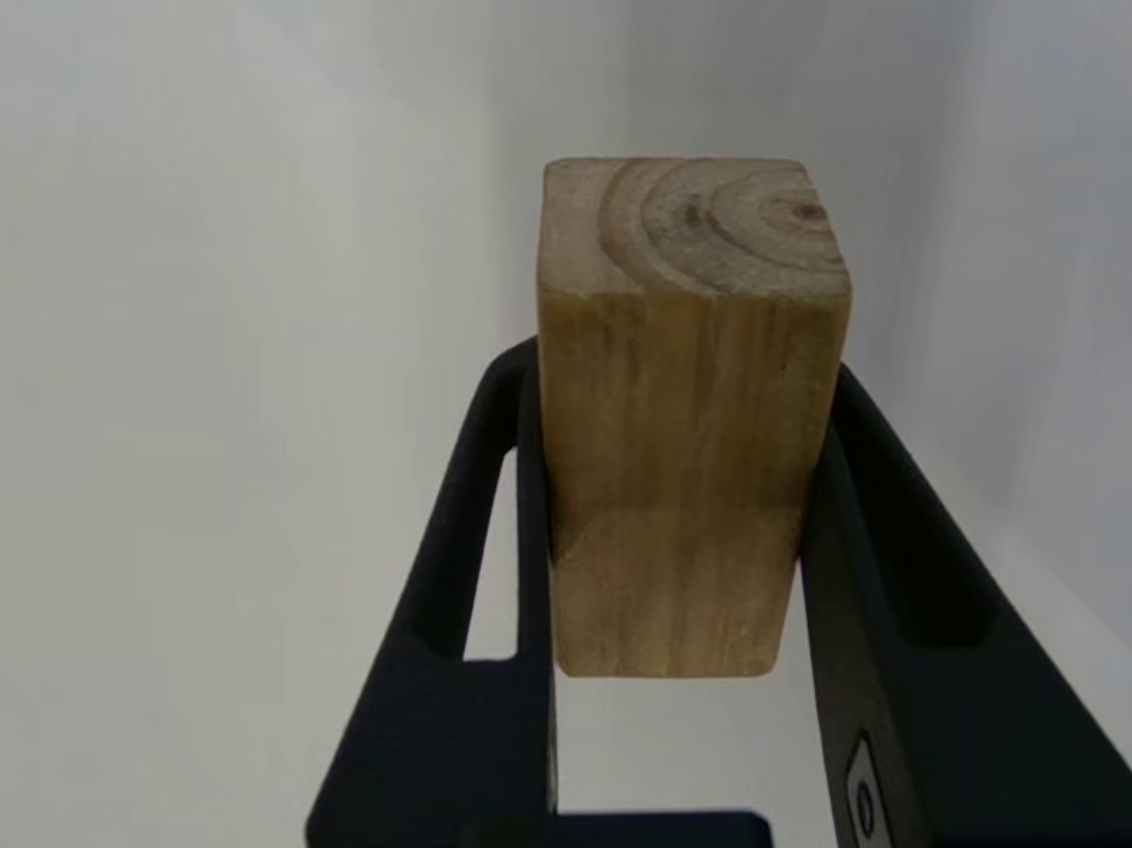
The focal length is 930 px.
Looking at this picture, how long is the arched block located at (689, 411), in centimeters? About 6.4 cm.
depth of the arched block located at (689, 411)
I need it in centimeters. About 9.4 cm.
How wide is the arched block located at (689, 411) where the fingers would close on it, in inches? About 1.2 in.
